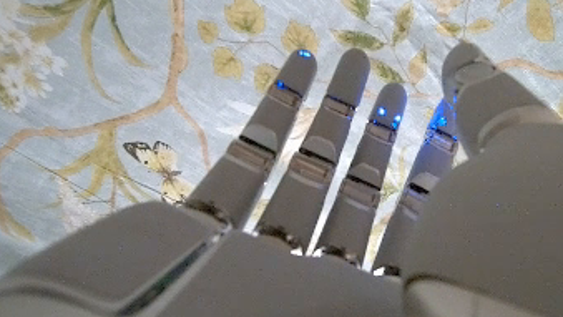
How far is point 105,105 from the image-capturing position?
15.67 inches

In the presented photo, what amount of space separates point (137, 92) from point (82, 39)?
0.056 meters

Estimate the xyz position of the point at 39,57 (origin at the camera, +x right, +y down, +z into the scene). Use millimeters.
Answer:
(-207, -82, 387)

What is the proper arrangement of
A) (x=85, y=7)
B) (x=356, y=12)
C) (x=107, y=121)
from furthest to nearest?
(x=107, y=121) > (x=85, y=7) > (x=356, y=12)

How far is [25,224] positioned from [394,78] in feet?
1.439

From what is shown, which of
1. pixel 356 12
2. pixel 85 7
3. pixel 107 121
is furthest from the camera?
pixel 107 121

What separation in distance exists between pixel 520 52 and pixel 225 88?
10.73 inches

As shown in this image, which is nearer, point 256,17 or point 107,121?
point 256,17

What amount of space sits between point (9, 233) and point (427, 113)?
48.5 cm

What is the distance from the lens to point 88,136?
419mm

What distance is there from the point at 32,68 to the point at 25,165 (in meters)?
0.105

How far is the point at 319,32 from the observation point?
0.324 meters

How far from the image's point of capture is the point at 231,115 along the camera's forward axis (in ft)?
1.241

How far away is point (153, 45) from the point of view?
1.181 feet

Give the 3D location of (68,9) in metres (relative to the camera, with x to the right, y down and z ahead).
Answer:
(-0.170, -0.115, 0.360)

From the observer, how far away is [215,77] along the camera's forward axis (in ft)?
1.192

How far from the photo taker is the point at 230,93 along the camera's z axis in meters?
0.368

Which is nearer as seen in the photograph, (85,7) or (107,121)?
(85,7)

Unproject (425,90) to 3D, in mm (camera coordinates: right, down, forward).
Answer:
(136, -60, 328)

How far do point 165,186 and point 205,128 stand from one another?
8.5 cm

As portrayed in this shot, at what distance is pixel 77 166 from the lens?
0.439 meters

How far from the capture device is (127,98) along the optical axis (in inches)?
15.36
